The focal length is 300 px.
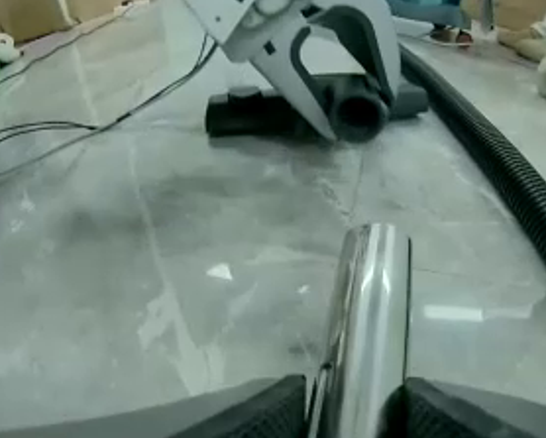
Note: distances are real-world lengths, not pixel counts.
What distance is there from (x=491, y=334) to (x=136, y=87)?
1.743 ft

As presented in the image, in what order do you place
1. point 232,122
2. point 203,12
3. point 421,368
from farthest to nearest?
1. point 232,122
2. point 203,12
3. point 421,368

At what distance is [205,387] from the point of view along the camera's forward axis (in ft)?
0.462

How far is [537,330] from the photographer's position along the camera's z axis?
135mm

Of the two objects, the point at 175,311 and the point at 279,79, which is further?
the point at 279,79

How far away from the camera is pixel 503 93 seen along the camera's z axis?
405 mm

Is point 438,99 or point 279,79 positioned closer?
point 279,79

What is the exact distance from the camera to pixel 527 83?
1.497 ft

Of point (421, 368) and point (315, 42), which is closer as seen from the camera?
point (421, 368)

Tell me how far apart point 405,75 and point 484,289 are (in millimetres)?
366

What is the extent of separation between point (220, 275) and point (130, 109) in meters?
0.307

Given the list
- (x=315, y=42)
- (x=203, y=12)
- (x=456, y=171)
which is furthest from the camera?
(x=315, y=42)

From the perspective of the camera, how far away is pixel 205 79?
0.432 meters

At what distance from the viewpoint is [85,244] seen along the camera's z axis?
0.710 feet

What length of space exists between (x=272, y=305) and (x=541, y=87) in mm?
646

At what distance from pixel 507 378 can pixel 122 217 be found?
0.289 metres

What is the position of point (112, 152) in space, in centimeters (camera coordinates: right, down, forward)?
(-16.9, -6.8, 30.5)

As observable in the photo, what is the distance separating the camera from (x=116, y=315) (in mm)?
174

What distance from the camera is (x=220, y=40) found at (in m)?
0.170

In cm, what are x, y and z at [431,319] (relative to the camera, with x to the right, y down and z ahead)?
(9.2, 6.1, 15.3)

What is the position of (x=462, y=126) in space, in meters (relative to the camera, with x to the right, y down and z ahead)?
(0.198, -0.103, 0.266)

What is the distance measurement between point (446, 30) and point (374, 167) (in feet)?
2.364

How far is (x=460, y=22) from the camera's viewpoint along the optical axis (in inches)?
23.37
